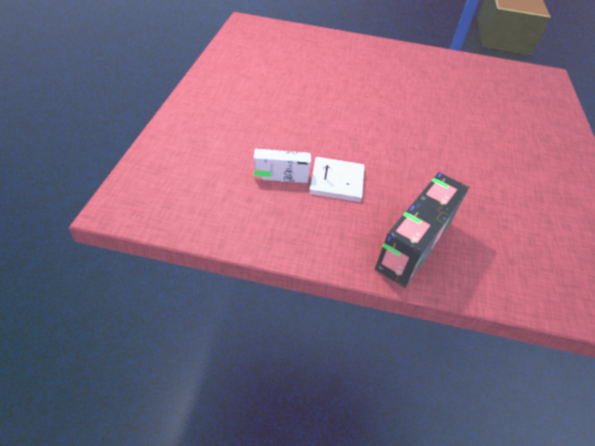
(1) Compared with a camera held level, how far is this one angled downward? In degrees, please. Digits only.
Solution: 48
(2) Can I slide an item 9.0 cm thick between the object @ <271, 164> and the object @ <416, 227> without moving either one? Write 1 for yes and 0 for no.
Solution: 1
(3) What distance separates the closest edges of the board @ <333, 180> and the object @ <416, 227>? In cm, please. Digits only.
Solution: 7.2
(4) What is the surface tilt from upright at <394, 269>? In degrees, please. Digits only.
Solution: 0
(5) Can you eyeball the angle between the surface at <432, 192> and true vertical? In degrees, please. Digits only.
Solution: 90
